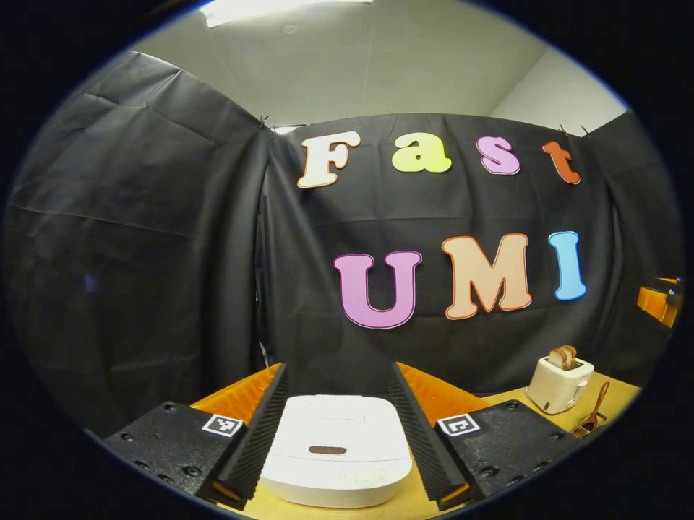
- Work out how far pixel (277,165) is from pixel (299,128). Give it in cm. No need to be exact. Don't use digits.
- Twenty-nine centimetres.
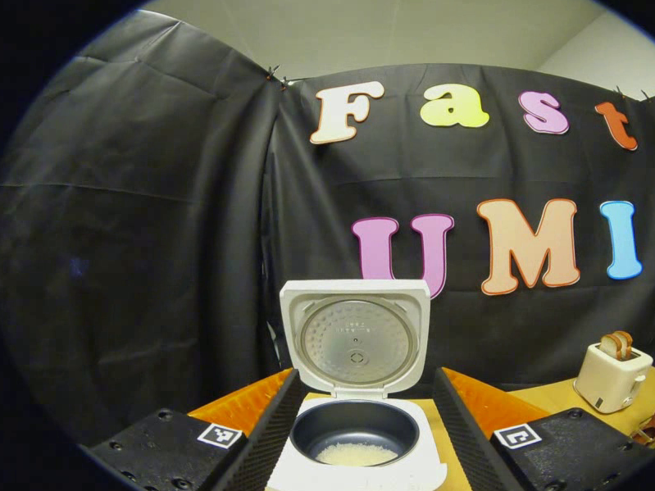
- Work out how far pixel (384,315) is from pixel (270,411). Give it in cm. No need to be exact. Don't use digits.
- Twenty-nine centimetres.
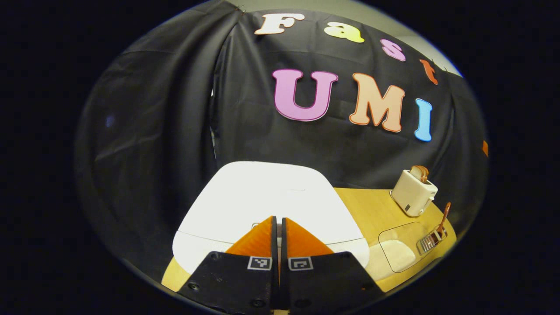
- Work out how far pixel (184,153) is from pixel (339,109). Give it in cm. No need to be exact. Don't use digits.
- Seventy-three centimetres.
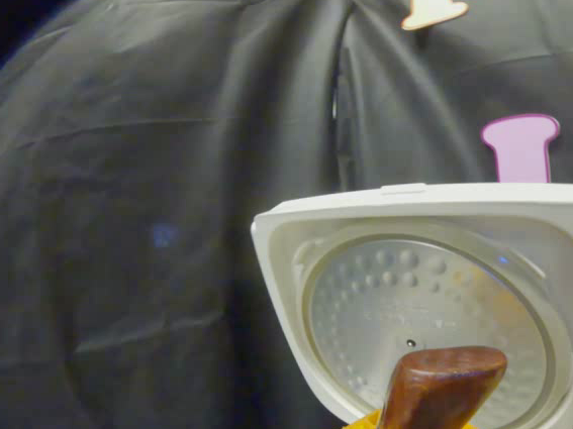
- Work out how far pixel (354,58) is from pixel (178,396). Give it in cm. No need to be exact. Don't use digits.
- Seventy-six centimetres.
